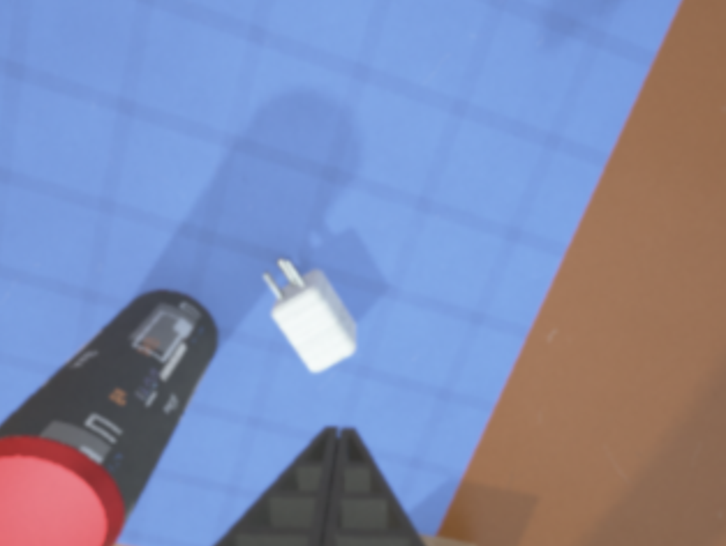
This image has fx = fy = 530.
Operator: Does the charger at (313, 318) sit beyond the 50 cm mark from the camera? Reply YES or NO.
Robot: NO
Operator: If I'm looking through this camera, how far away is the can at (84, 440)?
Robot: Around 17 cm
Operator: distance camera the surface at (227, 151)
Robot: Around 26 cm
